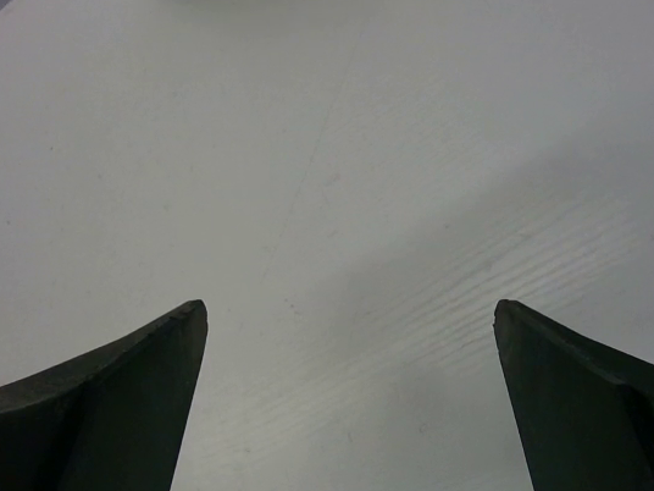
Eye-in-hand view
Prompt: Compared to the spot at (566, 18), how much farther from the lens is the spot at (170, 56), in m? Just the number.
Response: 0.131

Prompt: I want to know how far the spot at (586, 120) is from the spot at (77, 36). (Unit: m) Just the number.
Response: 0.424

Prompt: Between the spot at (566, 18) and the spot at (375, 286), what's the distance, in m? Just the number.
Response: 0.173

